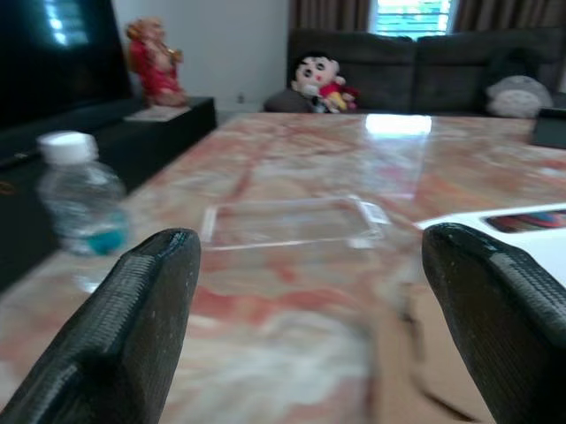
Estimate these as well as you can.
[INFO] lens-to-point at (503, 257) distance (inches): 2.8
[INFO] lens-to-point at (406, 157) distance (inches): 24.6
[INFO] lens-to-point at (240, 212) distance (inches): 17.7
